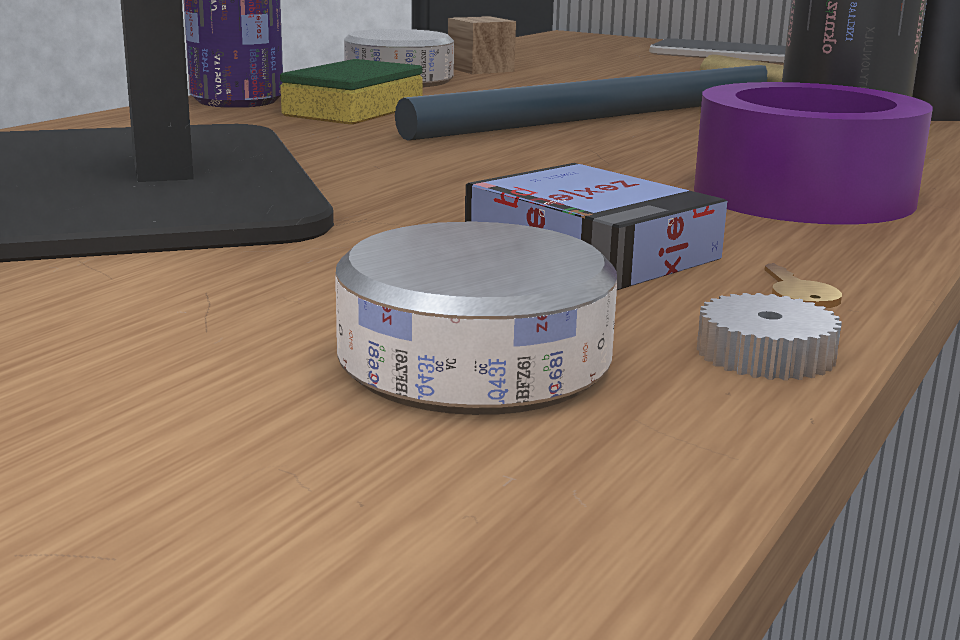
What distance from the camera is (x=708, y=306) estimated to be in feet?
1.229

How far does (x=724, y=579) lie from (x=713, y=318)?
131mm

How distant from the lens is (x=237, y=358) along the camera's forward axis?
35.9cm

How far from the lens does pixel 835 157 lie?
0.514 metres

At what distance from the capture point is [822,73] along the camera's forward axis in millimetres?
650

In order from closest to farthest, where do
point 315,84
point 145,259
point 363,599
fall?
point 363,599, point 145,259, point 315,84

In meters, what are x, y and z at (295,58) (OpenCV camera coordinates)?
(-0.617, -0.875, 3.848)

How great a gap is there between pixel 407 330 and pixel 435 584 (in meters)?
0.090

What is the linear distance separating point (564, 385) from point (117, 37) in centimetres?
384.5

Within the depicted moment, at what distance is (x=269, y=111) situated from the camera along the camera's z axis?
29.97 inches

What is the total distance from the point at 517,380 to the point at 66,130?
16.42 inches

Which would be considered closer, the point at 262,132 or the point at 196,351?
the point at 196,351

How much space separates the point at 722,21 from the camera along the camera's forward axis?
1.186 metres

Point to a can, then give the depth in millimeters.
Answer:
(406, 51), 853 millimeters

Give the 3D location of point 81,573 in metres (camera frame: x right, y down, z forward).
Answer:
(-0.085, 0.054, 0.244)

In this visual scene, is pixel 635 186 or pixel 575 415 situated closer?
pixel 575 415

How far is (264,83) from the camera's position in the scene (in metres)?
0.769

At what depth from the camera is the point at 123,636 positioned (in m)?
0.224

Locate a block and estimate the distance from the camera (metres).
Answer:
[483, 44], 0.937 metres
